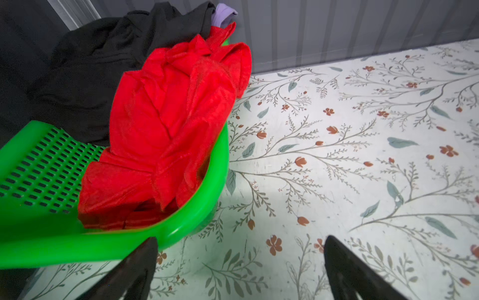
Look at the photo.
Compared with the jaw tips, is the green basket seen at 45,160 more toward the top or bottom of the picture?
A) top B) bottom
A) top
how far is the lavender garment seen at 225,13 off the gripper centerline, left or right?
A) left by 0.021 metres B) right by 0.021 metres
A) left by 0.021 metres
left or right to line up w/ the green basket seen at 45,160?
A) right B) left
B) left
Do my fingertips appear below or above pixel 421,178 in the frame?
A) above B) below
B) below
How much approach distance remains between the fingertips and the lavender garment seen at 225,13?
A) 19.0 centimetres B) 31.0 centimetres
B) 31.0 centimetres
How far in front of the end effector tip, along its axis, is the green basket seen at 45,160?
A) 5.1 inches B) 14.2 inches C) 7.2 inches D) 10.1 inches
A) 5.1 inches
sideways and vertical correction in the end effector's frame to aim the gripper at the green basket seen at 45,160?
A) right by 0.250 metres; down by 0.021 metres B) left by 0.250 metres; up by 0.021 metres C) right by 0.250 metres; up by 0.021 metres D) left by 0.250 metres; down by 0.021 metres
D) left by 0.250 metres; down by 0.021 metres
